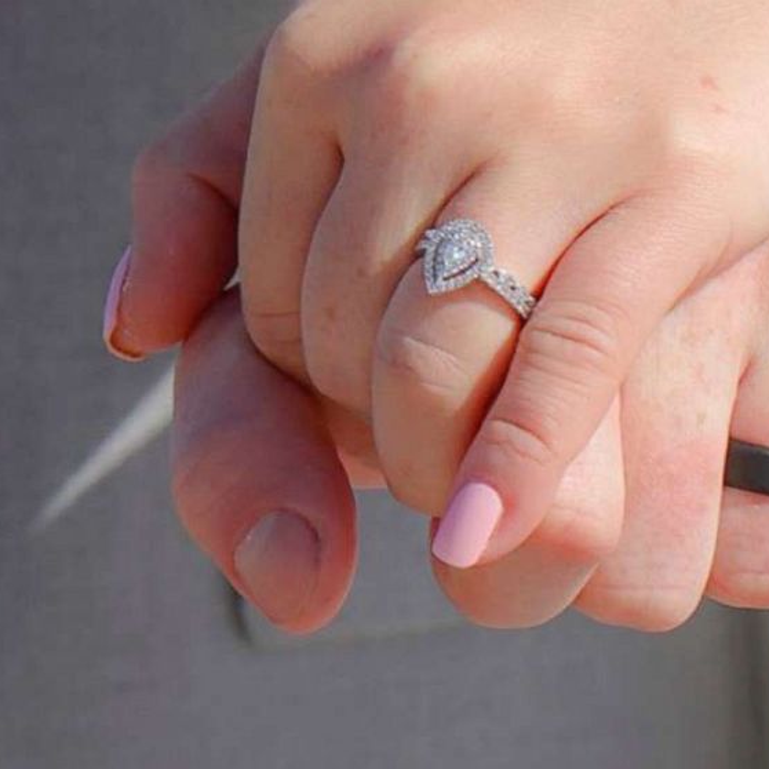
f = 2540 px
In this image, the depth of the silver ring band at (467, 263) is roughly 40cm.
Looking through the camera, the spot at pixel (93, 524) is about 65cm away.
A string stretched from the silver ring band at (467, 263) to the spot at pixel (331, 575) would measure 7cm.
The camera is separated from the spot at pixel (527, 11) by 42cm.
The spot at pixel (412, 416) appears at a camera distance of 41cm.
Seen from the camera, the spot at pixel (331, 575) lies at a depth of 44cm.
